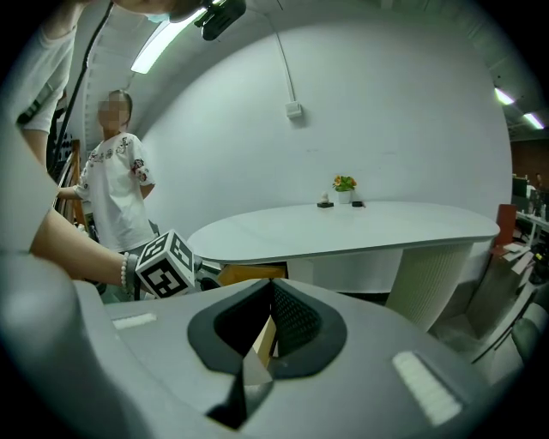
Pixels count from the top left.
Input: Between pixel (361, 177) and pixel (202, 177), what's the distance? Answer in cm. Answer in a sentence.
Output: The distance is about 116.4 centimeters.
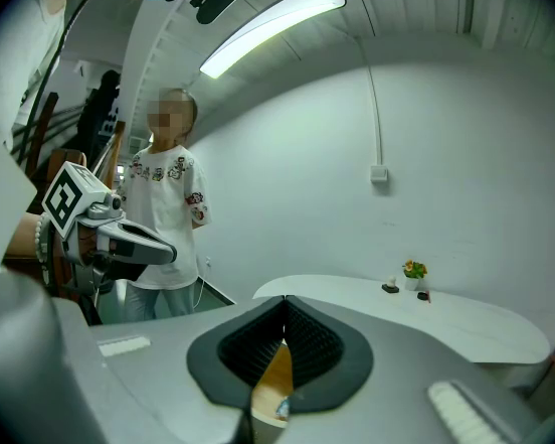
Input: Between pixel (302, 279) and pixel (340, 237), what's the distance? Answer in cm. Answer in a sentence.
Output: The distance is about 32.1 centimeters.
